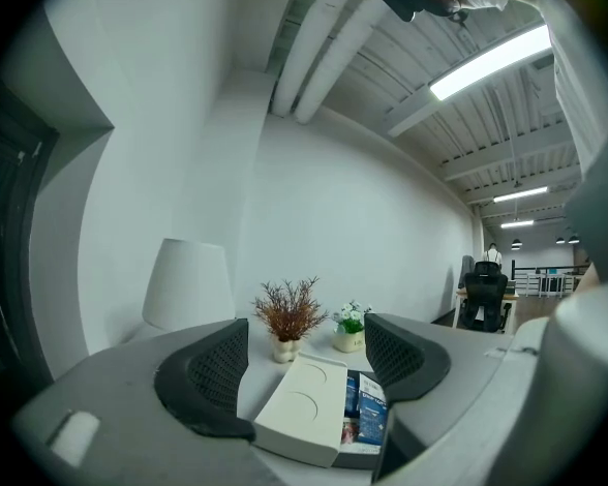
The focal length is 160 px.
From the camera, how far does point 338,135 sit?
135.5cm

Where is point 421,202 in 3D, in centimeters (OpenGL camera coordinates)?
(165.2, 56.1, -184.3)

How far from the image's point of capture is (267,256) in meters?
1.135

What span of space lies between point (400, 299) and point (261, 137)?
225.2 centimetres

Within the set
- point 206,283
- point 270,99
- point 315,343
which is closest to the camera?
point 206,283

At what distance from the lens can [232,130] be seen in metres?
0.819

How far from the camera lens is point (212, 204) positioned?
78.7cm

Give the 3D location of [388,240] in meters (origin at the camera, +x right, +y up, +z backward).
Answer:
(0.917, 0.022, -1.577)

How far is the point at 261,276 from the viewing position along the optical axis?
111.9cm

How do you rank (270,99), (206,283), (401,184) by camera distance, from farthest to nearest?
(401,184) → (270,99) → (206,283)

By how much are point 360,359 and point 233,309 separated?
0.465 metres

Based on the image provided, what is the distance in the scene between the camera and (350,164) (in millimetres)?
1396

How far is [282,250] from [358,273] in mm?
759

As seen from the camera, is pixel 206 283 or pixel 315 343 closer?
pixel 206 283

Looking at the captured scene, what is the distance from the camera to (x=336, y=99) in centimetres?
122.9

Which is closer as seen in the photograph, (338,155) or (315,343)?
(315,343)

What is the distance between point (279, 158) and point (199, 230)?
82.6 cm

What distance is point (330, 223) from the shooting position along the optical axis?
1.321 meters

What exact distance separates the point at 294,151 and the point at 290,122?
31.3cm

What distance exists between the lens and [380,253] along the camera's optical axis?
153.3 cm

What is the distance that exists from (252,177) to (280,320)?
1.027 metres

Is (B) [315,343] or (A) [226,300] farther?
(B) [315,343]

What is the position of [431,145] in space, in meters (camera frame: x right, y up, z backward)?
(1.894, 1.426, -1.665)
